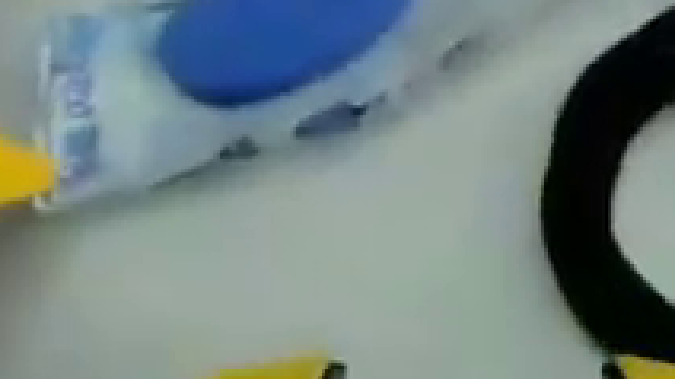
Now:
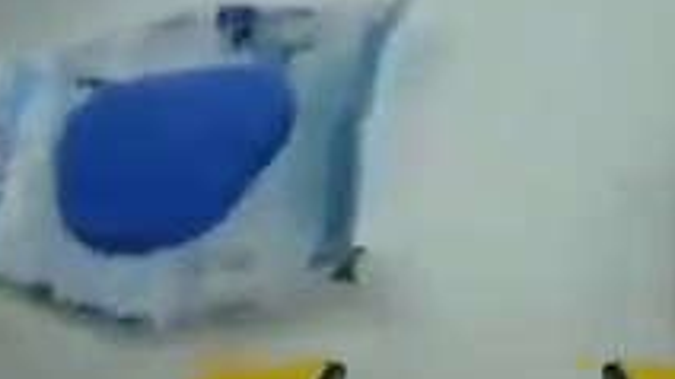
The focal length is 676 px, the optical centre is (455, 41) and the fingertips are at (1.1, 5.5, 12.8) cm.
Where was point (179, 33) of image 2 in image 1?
[113, 18]
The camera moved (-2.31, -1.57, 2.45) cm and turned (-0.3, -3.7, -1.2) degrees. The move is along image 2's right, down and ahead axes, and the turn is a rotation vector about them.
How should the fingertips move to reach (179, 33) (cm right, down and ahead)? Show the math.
In image 1: (113, 18)
Lens distortion: too large to triangulate
Depth ≈ 26.7 cm
Right of the camera ≈ -11.6 cm
Down from the camera ≈ -0.4 cm
Offset = (right, down, depth) - fingertips = (-11.6, -0.4, 26.7) - (1.1, 5.5, 12.8) = (-12.7, -5.9, 13.9) cm
Would closing now pinch that exact spot? no
